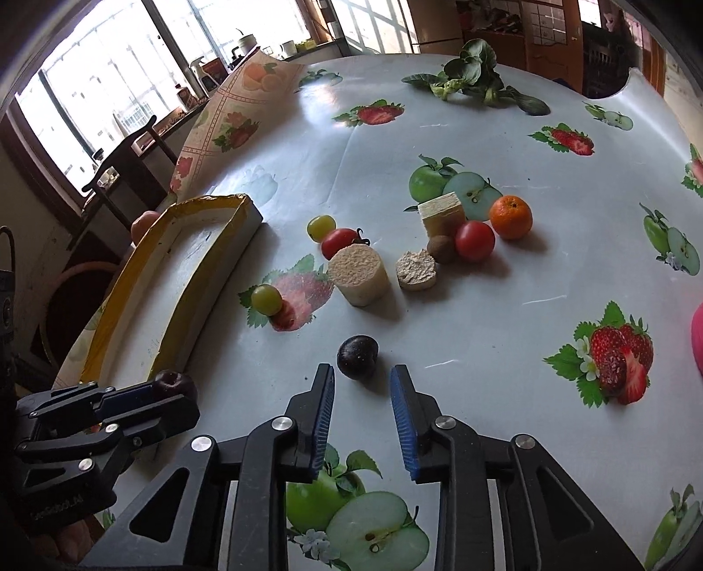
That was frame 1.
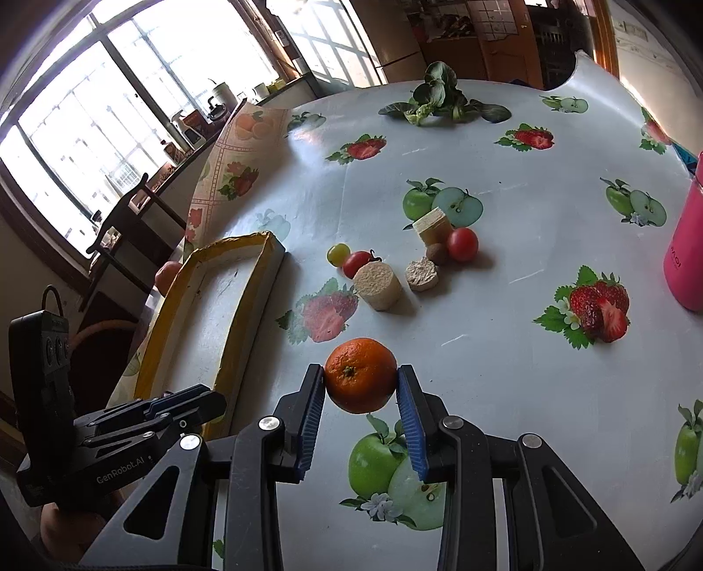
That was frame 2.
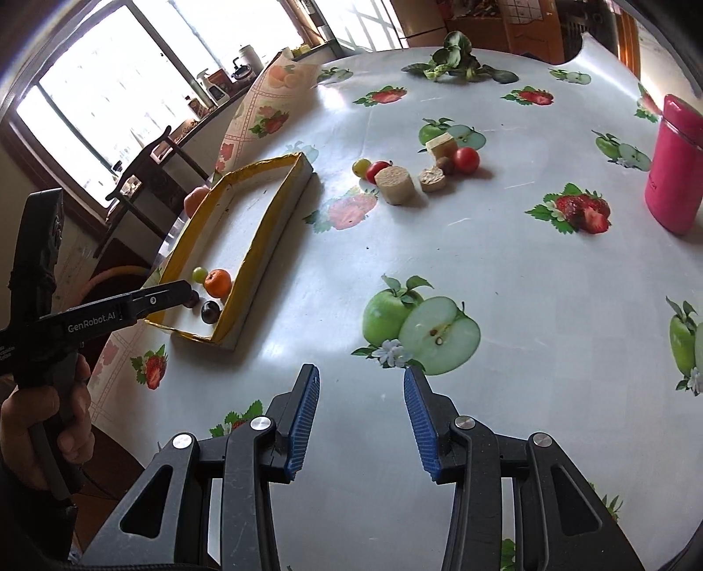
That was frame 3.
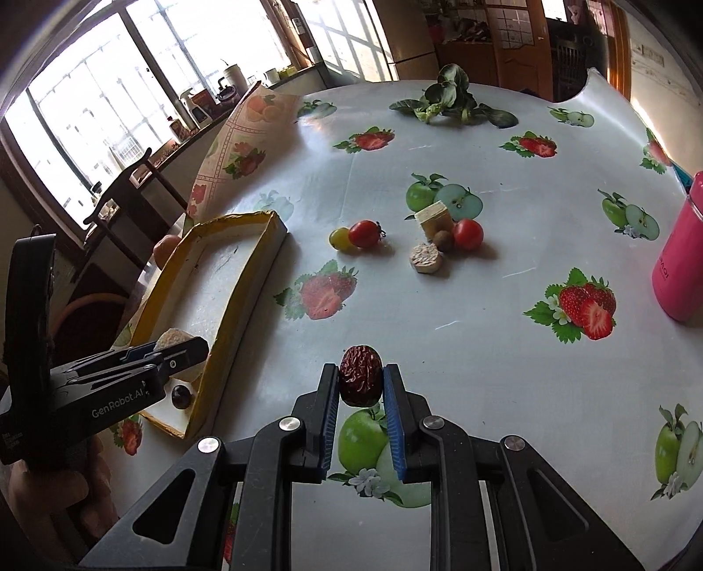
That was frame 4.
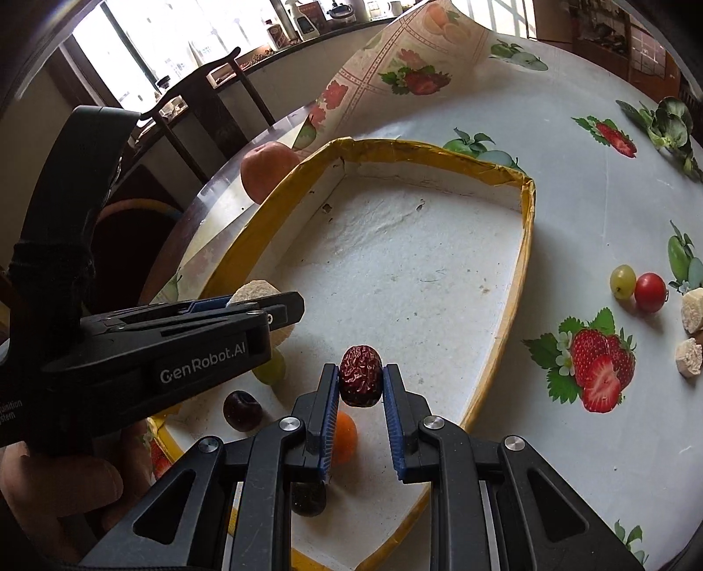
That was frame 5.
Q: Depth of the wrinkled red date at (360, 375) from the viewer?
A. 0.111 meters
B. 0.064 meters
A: A.
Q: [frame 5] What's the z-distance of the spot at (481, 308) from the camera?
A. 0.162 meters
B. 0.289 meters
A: A.
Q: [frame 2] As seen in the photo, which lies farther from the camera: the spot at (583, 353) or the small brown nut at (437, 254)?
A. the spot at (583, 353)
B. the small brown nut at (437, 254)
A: B.
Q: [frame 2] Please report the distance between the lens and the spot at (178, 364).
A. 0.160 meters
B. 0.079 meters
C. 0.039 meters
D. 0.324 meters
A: D.
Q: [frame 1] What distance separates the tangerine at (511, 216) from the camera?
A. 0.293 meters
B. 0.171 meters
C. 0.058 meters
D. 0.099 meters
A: B.
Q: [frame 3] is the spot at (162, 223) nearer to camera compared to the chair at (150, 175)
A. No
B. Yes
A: A.
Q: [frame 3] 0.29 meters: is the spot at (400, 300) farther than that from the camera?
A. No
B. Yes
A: A.
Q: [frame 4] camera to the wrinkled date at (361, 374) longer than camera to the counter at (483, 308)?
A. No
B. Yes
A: A.
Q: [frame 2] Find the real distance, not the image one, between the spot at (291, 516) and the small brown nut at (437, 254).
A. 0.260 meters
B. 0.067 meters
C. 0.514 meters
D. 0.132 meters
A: A.
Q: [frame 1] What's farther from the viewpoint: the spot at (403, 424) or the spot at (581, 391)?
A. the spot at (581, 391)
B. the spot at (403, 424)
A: A.
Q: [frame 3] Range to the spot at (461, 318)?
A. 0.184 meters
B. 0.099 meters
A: A.
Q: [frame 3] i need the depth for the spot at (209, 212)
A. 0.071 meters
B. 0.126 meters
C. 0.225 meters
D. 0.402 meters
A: D.
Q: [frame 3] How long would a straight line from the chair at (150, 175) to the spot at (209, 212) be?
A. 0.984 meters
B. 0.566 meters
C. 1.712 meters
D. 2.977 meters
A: A.
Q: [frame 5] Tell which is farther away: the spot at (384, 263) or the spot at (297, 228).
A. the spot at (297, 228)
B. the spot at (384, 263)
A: A.
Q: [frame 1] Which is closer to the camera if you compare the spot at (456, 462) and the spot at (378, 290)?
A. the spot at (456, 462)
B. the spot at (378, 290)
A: A.
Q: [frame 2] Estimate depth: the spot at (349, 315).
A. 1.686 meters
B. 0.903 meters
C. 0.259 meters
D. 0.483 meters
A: C.
